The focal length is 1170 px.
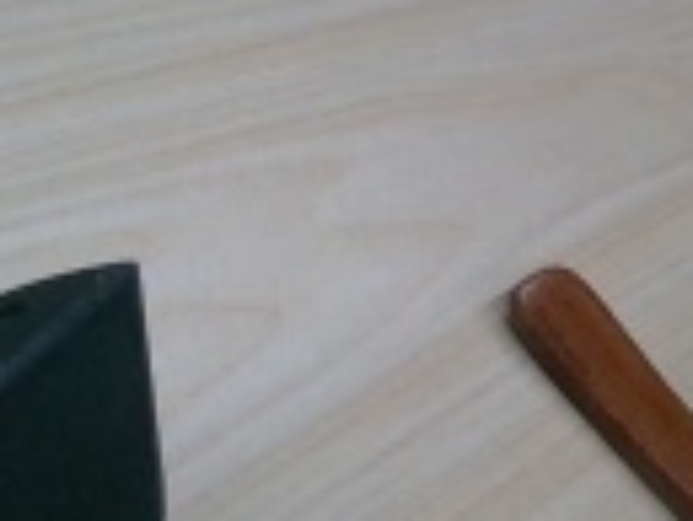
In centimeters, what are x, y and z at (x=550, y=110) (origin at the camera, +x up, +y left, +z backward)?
(3.1, -4.3, -24.1)

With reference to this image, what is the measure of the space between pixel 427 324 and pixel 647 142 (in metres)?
0.078

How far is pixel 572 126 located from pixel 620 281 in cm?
4.1

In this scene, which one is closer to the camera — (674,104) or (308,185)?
(308,185)

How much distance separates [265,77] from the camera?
0.222 metres

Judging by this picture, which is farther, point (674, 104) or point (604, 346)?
point (674, 104)

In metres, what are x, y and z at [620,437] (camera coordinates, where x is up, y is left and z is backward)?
(-0.029, -0.045, -0.187)

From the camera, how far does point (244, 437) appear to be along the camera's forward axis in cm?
17.3

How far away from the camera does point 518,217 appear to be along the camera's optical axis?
0.714 ft

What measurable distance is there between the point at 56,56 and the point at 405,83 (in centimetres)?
6.4

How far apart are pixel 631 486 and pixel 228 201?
81 millimetres

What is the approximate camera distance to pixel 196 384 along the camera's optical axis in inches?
6.97

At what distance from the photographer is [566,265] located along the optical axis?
20.2 centimetres

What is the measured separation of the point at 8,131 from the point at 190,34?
42mm

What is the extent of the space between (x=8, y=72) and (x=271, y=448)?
0.262ft

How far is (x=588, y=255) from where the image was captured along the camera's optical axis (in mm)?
216

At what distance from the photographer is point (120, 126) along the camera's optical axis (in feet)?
0.672

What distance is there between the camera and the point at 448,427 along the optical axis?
0.183 metres

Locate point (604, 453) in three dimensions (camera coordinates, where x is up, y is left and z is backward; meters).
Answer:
(-0.032, -0.042, -0.187)

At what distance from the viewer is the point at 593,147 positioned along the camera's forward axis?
23.7cm
